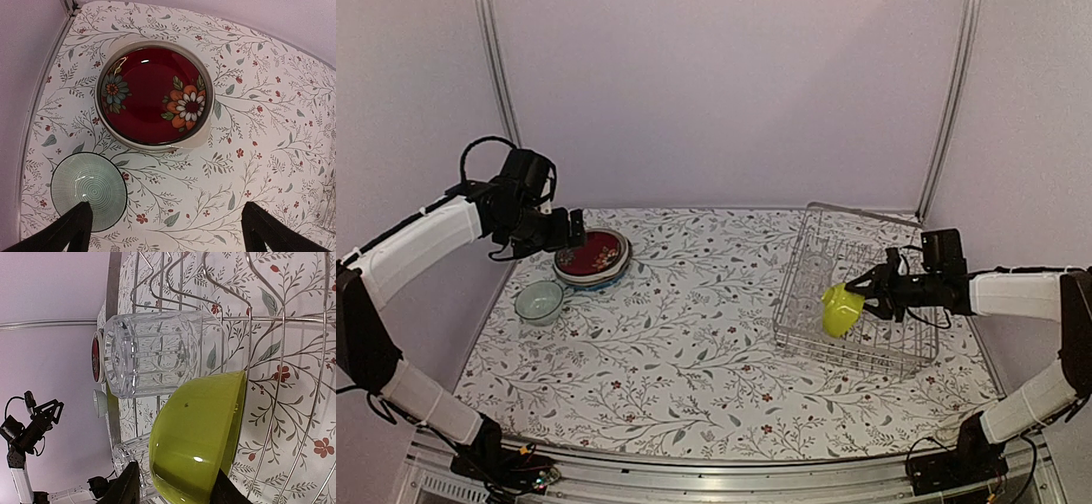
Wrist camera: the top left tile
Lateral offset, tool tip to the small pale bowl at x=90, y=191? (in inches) left 4.8 inches
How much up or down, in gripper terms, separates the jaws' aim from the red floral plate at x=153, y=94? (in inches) up 0.4 inches
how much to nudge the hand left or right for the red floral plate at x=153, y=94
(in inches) left 0.8 inches
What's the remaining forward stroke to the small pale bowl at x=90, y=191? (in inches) 4.6 inches
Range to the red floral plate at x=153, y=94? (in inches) 10.5 inches
